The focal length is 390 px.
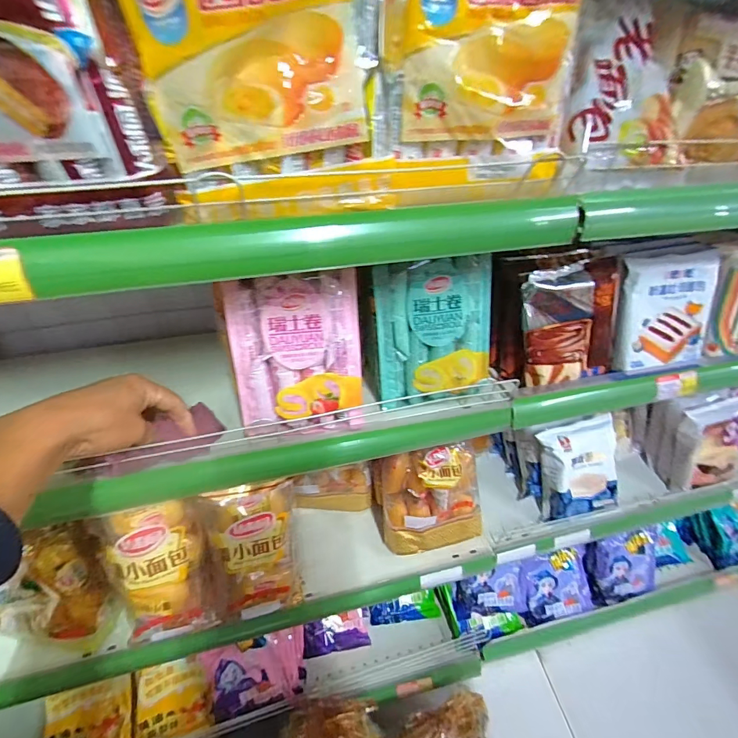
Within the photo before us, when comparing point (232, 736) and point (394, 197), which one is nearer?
point (394, 197)

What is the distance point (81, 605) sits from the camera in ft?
1.629

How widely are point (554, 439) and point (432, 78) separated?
1.812ft

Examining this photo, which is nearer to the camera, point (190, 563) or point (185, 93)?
point (185, 93)

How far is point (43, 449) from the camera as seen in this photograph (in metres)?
0.275

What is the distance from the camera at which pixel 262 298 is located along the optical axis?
40.3cm

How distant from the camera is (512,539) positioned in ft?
2.121

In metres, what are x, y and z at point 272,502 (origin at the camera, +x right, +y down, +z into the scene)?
(-0.117, 0.161, 0.471)

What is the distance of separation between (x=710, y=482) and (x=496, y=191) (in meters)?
0.749

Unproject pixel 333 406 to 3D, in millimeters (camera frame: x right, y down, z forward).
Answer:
(-40, 43, 449)

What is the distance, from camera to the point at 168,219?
288mm

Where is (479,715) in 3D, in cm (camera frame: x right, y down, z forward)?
(18.3, 57.5, 64.9)

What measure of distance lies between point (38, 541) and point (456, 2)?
0.657 metres

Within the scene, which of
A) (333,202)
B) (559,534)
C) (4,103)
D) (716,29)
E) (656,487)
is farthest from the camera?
(656,487)

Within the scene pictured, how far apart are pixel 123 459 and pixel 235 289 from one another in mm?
214

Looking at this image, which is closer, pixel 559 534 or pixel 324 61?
pixel 324 61

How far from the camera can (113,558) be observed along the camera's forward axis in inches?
17.26

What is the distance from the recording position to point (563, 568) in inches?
31.37

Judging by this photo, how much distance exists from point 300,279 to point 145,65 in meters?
0.200

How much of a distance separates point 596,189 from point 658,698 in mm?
1366

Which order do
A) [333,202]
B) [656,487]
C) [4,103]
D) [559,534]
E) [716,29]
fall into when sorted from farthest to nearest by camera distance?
[656,487] → [559,534] → [716,29] → [333,202] → [4,103]

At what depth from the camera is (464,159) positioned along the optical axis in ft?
1.069

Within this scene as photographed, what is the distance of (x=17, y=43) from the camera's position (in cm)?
20.7
